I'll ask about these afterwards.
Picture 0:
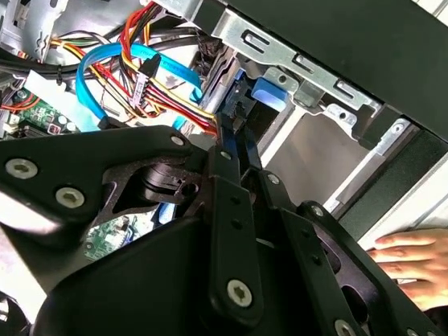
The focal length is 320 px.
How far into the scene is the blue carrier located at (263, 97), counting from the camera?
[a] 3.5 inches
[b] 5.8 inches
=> b
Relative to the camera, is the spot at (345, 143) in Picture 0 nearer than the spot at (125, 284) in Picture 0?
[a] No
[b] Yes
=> a
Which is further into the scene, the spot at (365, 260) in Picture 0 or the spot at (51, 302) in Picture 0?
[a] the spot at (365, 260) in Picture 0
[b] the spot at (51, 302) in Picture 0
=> a
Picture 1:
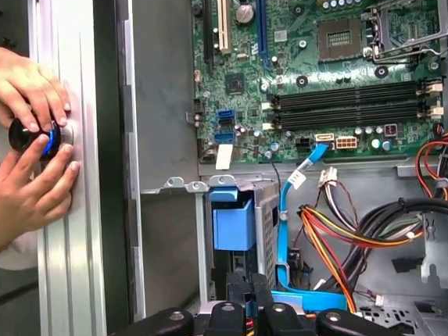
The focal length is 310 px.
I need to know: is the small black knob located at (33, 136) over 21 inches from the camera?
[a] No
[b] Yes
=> a
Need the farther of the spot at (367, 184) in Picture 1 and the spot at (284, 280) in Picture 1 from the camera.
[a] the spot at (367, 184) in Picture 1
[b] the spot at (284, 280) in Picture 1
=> a
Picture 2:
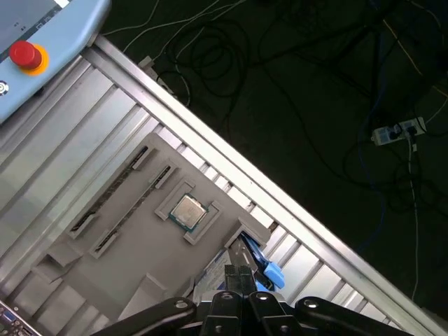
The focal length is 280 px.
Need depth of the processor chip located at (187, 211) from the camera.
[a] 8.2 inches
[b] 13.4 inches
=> b
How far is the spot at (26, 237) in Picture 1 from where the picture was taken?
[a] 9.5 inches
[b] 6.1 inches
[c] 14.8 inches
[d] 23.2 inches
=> d
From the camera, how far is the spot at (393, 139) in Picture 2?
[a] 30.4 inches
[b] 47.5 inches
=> b
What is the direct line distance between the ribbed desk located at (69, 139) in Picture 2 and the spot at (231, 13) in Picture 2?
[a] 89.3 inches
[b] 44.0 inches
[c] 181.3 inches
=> b
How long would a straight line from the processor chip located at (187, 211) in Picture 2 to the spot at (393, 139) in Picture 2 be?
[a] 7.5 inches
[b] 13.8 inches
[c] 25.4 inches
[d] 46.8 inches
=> d
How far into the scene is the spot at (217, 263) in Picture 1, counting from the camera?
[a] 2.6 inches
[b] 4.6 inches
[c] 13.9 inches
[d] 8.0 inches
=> d
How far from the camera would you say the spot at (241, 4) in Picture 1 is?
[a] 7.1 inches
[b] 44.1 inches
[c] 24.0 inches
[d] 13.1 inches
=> d
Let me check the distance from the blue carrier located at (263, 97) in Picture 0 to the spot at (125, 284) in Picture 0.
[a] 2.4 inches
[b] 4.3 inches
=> b
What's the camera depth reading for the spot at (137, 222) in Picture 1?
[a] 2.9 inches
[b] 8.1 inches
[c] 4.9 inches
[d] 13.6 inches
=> b
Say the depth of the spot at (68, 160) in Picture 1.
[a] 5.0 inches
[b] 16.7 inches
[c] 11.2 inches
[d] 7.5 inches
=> b
